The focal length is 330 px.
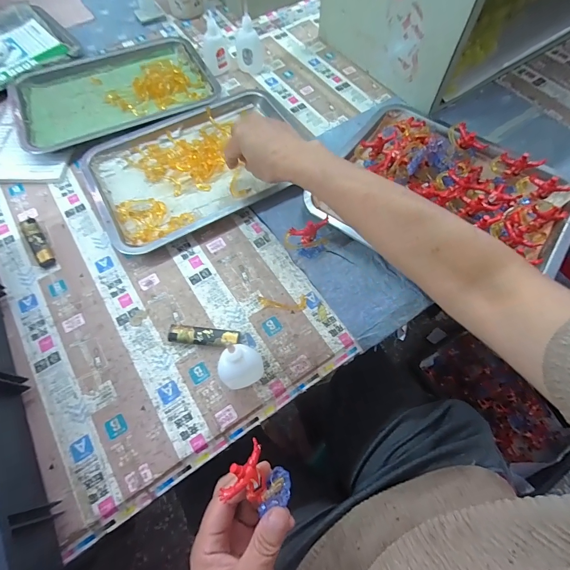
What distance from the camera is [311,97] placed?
0.554 meters

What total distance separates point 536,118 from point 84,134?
716 mm

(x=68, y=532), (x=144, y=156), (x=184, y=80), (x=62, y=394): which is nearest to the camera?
(x=68, y=532)

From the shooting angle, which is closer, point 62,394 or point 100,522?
point 100,522

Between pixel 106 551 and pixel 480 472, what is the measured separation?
3.069 ft

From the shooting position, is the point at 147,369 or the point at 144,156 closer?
the point at 147,369

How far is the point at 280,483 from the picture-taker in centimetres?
26.9

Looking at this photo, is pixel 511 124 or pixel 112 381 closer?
pixel 112 381

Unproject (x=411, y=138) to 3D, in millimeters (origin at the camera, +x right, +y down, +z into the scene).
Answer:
(179, -206, 459)

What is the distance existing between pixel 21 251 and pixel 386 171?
49.0 centimetres

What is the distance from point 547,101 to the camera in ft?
1.773

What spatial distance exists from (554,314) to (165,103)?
58.2 cm

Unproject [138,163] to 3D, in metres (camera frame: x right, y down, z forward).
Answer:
(-0.217, -0.181, 0.485)

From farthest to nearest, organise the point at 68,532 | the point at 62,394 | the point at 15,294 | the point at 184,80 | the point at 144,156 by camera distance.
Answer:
the point at 184,80, the point at 144,156, the point at 15,294, the point at 62,394, the point at 68,532

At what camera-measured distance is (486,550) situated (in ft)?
0.788

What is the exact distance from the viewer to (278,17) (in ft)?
2.157

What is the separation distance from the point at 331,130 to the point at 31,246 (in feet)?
1.500

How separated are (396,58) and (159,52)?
414 mm

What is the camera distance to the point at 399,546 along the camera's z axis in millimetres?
287

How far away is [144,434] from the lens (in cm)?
33.2

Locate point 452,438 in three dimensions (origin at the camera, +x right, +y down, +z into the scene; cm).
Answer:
(22.8, 20.8, 44.3)

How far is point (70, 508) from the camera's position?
0.996ft

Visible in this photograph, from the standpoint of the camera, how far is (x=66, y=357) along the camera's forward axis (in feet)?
1.203
